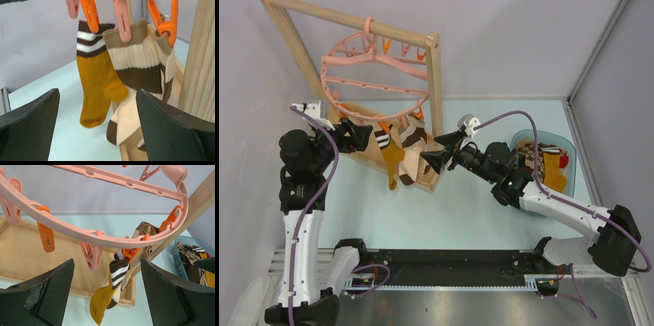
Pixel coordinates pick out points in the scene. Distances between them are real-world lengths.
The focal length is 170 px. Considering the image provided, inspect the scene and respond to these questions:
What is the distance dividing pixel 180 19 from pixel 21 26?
0.62m

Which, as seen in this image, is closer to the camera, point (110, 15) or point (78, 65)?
point (78, 65)

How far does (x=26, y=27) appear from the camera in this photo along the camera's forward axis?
23.61 inches

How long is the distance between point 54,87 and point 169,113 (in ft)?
1.96

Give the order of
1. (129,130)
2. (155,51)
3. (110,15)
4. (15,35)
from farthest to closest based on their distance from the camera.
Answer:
(110,15) > (15,35) > (129,130) > (155,51)

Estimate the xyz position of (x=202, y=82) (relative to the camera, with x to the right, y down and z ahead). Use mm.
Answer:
(104, 2, 192)

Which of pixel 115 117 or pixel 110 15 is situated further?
pixel 110 15

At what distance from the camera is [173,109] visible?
99mm

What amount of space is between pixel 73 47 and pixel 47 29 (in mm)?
147

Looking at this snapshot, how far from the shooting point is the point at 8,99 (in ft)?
2.08

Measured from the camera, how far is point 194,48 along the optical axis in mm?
165

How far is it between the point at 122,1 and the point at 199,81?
0.13 metres

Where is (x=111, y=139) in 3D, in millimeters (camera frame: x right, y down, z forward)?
(10, 139, 405)

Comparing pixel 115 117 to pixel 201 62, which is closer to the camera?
pixel 201 62

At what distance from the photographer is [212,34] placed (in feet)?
0.49

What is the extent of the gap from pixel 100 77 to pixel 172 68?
0.13 metres

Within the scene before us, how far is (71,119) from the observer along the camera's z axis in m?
0.52

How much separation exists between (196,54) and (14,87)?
73.6 cm

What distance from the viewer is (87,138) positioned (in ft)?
1.55

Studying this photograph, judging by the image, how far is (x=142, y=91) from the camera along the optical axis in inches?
5.38

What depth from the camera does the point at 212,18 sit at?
0.14 metres

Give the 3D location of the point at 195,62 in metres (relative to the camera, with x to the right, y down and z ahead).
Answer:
(0.087, -0.019, 0.173)

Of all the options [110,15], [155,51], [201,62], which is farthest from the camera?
[110,15]
